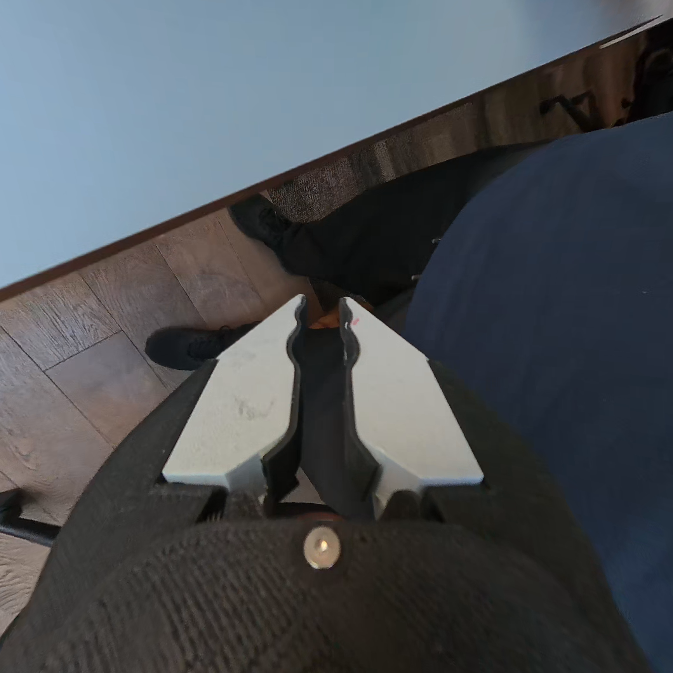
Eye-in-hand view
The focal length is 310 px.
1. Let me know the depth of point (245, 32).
Somewhere near 10.3 centimeters.
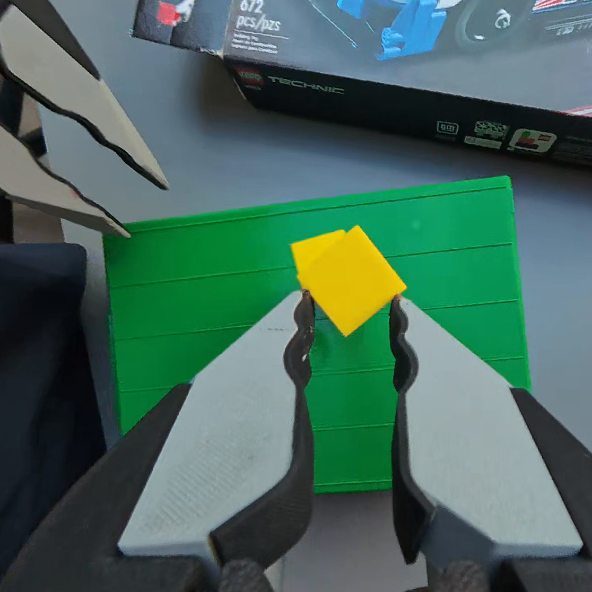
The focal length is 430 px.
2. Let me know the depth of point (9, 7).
Somewhere near 22.4 centimeters.
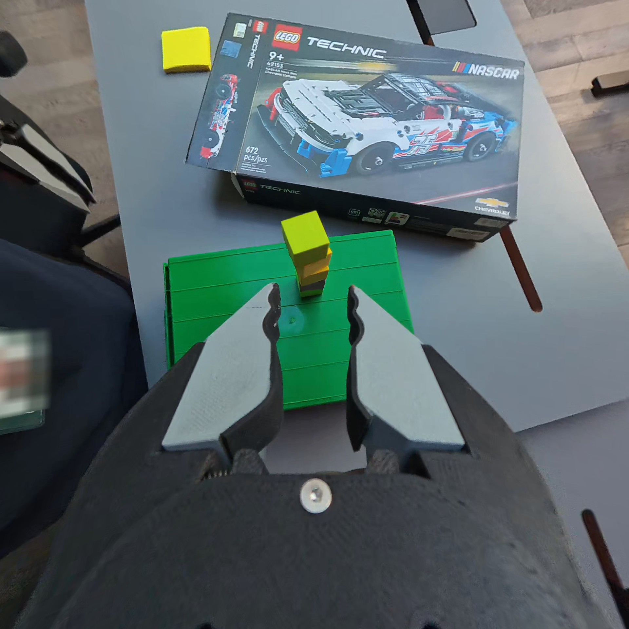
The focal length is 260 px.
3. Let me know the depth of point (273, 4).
Somewhere near 49.0 centimeters.
